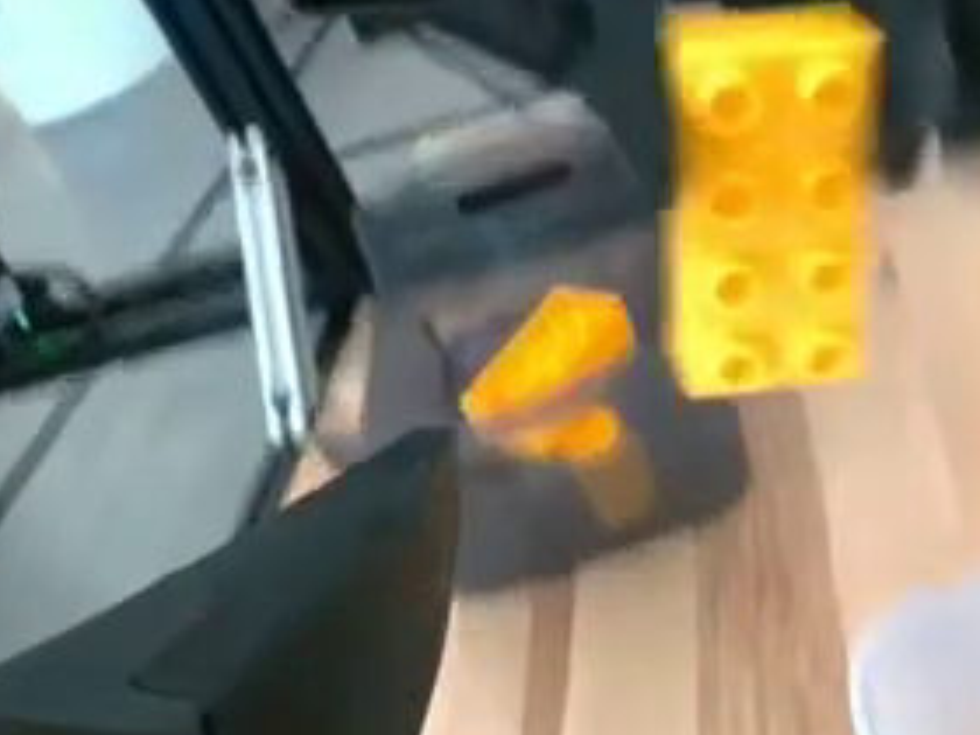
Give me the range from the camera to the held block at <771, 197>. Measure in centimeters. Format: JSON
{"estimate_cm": 18.1}

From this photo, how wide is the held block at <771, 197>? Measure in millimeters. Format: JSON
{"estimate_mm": 31}

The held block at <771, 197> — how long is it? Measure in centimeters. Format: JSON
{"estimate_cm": 6.2}

